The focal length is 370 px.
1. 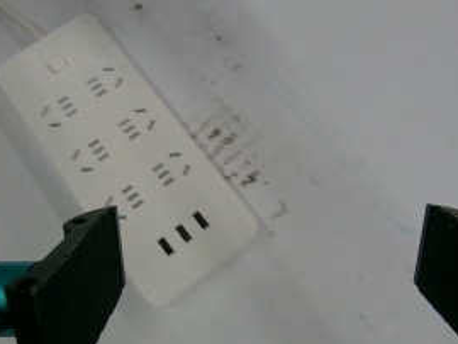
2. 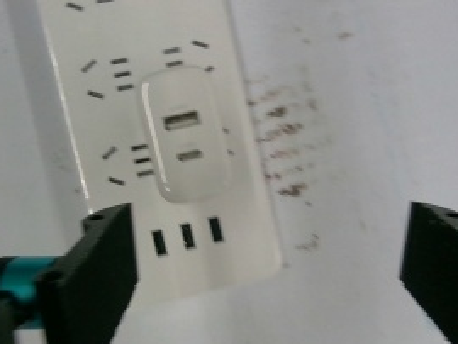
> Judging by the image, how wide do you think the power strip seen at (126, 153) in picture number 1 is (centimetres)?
approx. 8cm
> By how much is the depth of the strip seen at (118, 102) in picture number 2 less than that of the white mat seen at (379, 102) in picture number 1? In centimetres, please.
12cm
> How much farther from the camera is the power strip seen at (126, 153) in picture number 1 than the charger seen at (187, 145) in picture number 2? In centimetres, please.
7cm
